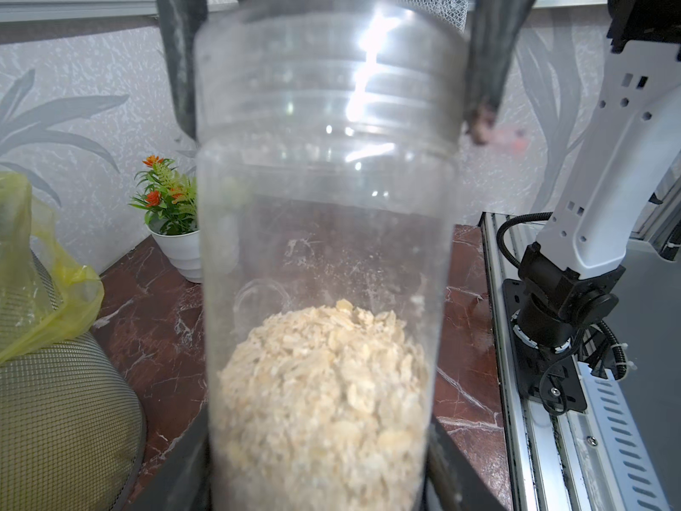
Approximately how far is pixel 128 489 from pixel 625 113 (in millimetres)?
559

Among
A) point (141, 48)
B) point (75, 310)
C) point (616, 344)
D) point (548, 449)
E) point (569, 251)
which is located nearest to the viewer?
point (75, 310)

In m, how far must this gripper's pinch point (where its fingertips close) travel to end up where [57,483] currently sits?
0.276

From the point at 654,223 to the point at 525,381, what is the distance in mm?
477

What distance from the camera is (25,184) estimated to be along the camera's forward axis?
7.20 inches

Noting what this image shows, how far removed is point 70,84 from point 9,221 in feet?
1.563

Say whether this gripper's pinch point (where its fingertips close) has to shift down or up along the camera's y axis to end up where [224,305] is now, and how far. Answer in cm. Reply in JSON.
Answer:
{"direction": "up", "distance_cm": 3.9}

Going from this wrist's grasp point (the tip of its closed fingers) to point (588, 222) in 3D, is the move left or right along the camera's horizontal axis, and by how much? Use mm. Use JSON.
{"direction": "right", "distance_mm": 239}

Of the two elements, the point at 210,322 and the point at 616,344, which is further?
the point at 616,344

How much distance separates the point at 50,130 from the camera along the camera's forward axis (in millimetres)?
456

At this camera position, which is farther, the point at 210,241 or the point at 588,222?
the point at 588,222

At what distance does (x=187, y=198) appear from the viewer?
433mm

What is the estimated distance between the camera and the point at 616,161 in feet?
0.818

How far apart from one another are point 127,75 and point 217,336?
0.732 metres

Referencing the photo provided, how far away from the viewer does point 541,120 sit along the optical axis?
557 millimetres

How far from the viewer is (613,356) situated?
0.416 meters

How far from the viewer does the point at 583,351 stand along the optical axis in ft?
1.389

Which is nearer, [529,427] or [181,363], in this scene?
[529,427]

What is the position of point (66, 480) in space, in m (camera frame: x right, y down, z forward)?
(-0.223, 0.171, 0.221)

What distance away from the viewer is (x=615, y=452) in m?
0.334

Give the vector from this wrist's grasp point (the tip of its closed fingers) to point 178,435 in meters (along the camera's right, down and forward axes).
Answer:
(-0.190, 0.152, 0.239)

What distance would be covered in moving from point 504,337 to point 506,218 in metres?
0.333

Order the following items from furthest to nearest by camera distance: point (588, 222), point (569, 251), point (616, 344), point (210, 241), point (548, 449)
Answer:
point (616, 344), point (548, 449), point (569, 251), point (588, 222), point (210, 241)

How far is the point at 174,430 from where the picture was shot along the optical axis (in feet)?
1.109

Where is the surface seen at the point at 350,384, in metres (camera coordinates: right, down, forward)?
(0.002, 0.025, 0.061)

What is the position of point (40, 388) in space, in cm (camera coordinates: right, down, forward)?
(-21.7, 9.0, 19.5)

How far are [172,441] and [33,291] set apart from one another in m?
0.229
